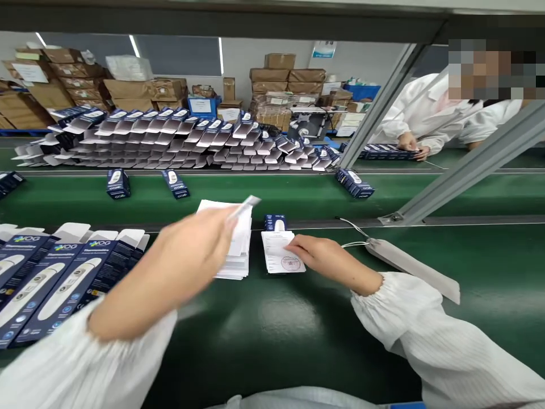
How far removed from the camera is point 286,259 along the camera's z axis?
34.1cm

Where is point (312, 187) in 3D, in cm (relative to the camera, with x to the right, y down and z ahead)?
(14.3, -8.3, 68.2)

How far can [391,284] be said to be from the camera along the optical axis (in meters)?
0.247

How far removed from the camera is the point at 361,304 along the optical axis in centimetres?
25.9

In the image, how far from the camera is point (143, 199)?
1.722ft

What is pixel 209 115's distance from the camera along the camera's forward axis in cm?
279.5

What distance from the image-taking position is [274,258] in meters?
0.336

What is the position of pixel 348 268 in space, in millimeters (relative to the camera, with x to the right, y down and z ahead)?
(102, 115, 258)

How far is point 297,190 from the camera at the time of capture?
2.145ft

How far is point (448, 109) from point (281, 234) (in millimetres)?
1230

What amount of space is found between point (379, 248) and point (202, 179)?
0.588 meters

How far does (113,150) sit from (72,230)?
0.556 metres

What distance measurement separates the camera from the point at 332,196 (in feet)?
2.123

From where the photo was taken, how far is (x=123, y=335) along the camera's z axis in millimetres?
107

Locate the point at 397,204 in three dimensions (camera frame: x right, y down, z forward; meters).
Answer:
(0.405, 0.001, 0.649)

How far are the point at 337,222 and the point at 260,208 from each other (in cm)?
21.7
